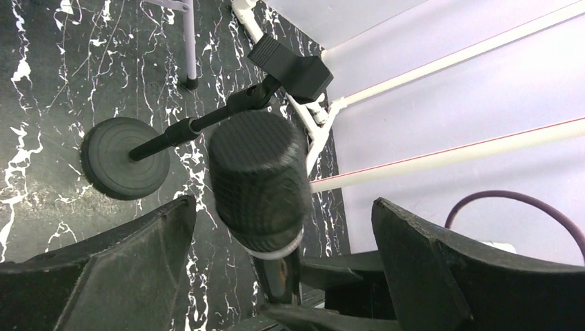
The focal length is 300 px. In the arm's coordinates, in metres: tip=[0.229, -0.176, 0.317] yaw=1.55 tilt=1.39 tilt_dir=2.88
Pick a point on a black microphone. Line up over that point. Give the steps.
Black microphone: at (256, 144)
Where the gripper would land: (62, 248)
Error right in the image ≈ -0.044 m (measured in the arm's xy plane; from this camera angle, the point appears right of the landing spot)
Error up in the image ≈ 0.007 m
Image right, in the arm's axes = (cos(yaw), sin(yaw)) = (cos(1.55), sin(1.55)) = (0.021, 1.000)
Image up, in the arm's axes = (-sin(yaw), cos(yaw)) = (-1.000, 0.021)
Move = error right × image right + error up × image up = -0.044 × (0.021, 1.000) + 0.007 × (-1.000, 0.021) = (-0.008, -0.044) m
Target = tip + move = (0.229, -0.176) + (-0.008, -0.044) = (0.221, -0.220) m
Length of the move = √((-0.008)² + (-0.044)²) = 0.045 m
Lined up before the move (within 0.02 m)? 0.045 ≥ 0.02, so no
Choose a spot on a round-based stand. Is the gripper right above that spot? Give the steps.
Round-based stand: at (127, 179)
Where the gripper would land: (62, 248)
Error right in the image ≈ 0.044 m
Error up in the image ≈ 0.088 m
Image right, in the arm's axes = (cos(yaw), sin(yaw)) = (cos(1.55), sin(1.55)) = (0.021, 1.000)
Image up, in the arm's axes = (-sin(yaw), cos(yaw)) = (-1.000, 0.021)
Move = error right × image right + error up × image up = 0.044 × (0.021, 1.000) + 0.088 × (-1.000, 0.021) = (-0.087, 0.046) m
Target = tip + move = (0.229, -0.176) + (-0.087, 0.046) = (0.142, -0.130) m
Length of the move = √((-0.087)² + 0.046²) = 0.098 m
Lined up (within 0.02 m)? 0.098 ≥ 0.02, so no
